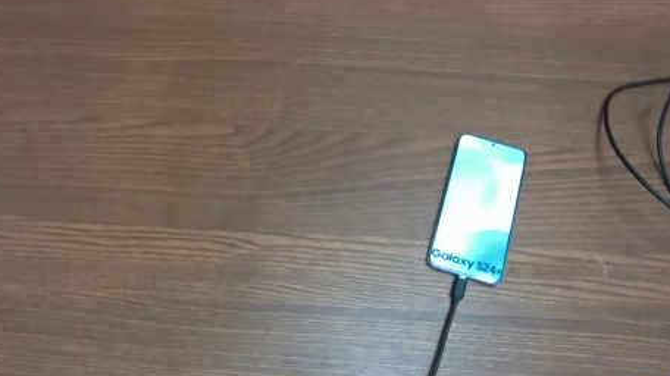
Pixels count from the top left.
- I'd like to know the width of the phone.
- 7.4 cm
